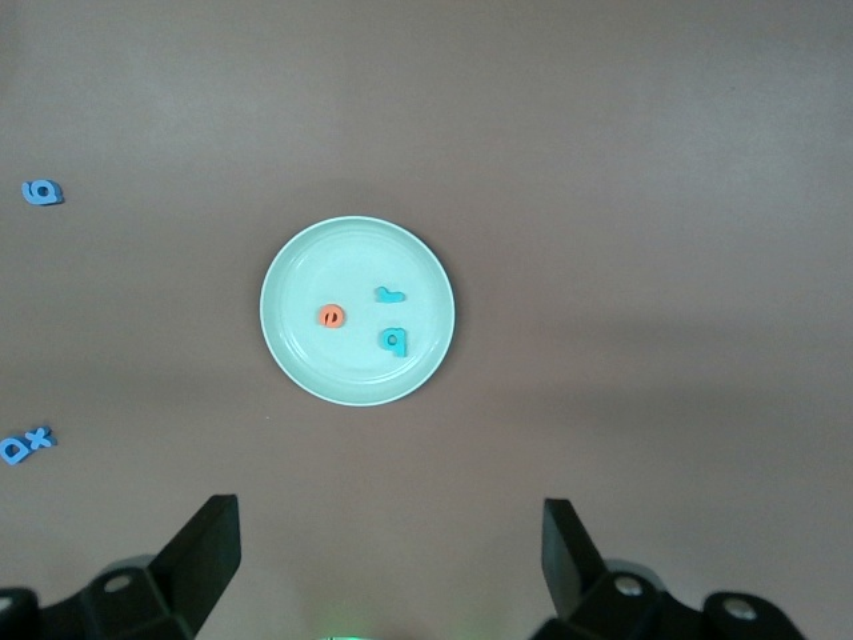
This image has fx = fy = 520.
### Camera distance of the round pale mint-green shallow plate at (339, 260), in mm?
about 534 millimeters

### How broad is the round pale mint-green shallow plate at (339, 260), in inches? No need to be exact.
about 8 inches

